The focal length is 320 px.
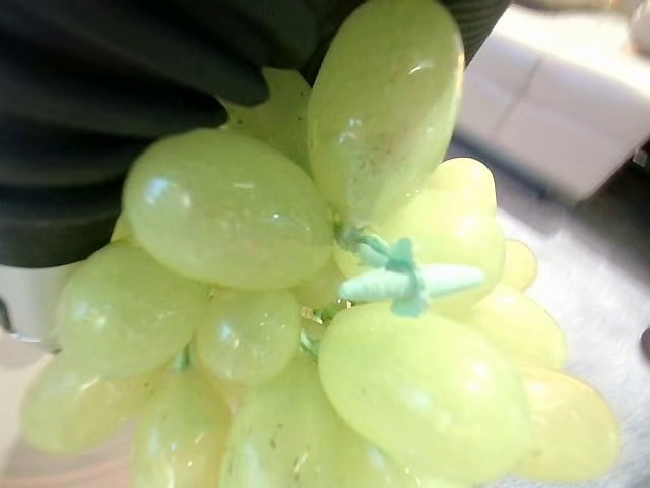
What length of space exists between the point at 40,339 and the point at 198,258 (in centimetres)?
4.9

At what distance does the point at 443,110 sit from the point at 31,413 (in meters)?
0.112

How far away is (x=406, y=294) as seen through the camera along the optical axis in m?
0.064

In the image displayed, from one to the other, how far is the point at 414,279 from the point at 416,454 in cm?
3.3

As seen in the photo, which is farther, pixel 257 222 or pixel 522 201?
pixel 522 201

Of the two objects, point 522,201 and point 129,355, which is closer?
point 129,355

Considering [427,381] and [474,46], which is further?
[474,46]

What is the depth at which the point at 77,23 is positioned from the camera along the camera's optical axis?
38 millimetres

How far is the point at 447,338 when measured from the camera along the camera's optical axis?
62 millimetres

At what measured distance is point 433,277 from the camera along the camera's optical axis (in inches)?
2.62

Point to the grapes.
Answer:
[384,309]

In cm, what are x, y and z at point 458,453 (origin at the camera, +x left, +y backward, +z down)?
(-2.6, -5.8, 3.4)

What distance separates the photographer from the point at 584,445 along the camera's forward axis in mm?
64

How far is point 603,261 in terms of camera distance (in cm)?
85.3

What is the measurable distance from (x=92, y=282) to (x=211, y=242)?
0.026 m

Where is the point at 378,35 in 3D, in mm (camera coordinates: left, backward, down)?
(-13, -63, -45)

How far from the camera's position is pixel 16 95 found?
4.2 centimetres

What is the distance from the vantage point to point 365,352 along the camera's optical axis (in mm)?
66
